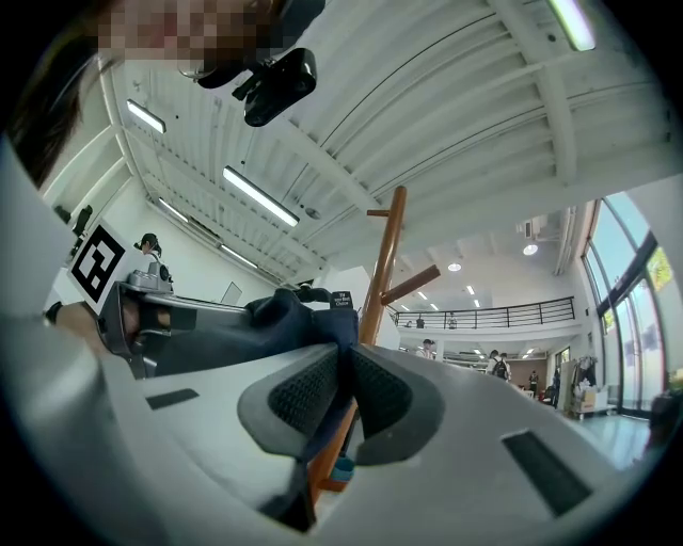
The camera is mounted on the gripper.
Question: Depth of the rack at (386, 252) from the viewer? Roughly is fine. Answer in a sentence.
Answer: The rack at (386, 252) appears at a camera distance of 1 foot.

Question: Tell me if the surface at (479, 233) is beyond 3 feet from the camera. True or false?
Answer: true

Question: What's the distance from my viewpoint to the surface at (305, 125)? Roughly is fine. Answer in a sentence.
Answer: The surface at (305, 125) lies at roughly 4 feet from the camera.

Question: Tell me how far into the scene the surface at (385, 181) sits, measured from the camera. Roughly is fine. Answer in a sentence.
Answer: Looking through the camera, the surface at (385, 181) is about 5 feet away.

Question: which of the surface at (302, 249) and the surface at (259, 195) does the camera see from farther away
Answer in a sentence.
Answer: From the camera's viewpoint, the farther of the surface at (302, 249) and the surface at (259, 195) is the surface at (302, 249).

